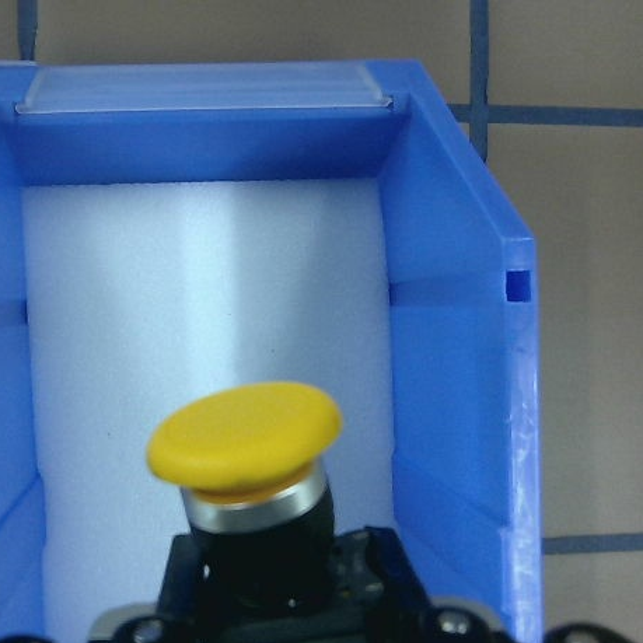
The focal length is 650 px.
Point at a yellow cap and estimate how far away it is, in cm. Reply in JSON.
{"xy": [248, 437], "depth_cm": 14.0}
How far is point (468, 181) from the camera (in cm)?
23.6
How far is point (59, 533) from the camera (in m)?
0.307
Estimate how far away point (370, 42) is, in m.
0.344
